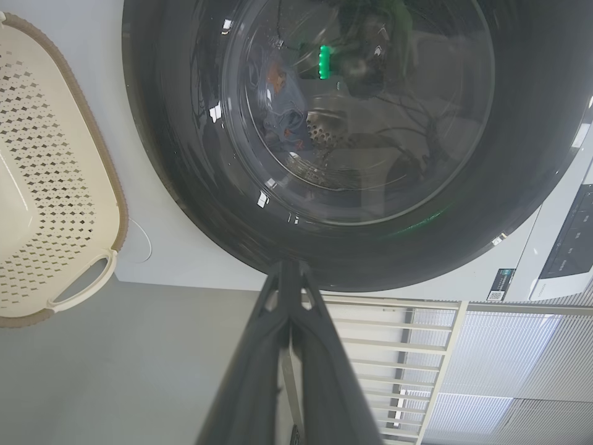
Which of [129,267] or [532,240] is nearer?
[532,240]

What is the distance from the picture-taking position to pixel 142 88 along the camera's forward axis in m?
0.317

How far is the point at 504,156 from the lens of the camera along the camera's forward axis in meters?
0.304

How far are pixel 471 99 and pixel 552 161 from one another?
94 millimetres

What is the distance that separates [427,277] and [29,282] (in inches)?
18.97

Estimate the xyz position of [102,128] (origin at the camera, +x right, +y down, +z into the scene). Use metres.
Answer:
(-0.252, -0.122, 0.390)

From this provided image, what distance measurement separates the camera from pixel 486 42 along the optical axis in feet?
0.882

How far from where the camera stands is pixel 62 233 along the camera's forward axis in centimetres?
42.1

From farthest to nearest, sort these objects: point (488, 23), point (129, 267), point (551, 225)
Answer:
point (129, 267), point (551, 225), point (488, 23)

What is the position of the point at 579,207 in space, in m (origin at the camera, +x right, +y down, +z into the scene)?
(0.327, -0.017, 0.341)

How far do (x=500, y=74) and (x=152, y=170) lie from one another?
415 millimetres

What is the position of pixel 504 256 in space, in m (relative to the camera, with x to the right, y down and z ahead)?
(0.269, 0.044, 0.392)

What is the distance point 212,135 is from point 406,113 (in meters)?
0.219

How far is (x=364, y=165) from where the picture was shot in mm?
373

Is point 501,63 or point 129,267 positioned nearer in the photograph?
point 501,63

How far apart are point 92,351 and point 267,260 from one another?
374mm

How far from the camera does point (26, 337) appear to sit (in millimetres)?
409

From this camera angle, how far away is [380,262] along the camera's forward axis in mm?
383

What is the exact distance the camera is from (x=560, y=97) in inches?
9.86

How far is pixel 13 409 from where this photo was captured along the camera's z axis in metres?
0.388

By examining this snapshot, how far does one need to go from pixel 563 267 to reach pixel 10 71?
2.335ft

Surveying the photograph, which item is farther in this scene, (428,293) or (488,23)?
(428,293)

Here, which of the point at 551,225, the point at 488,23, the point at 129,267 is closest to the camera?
the point at 488,23
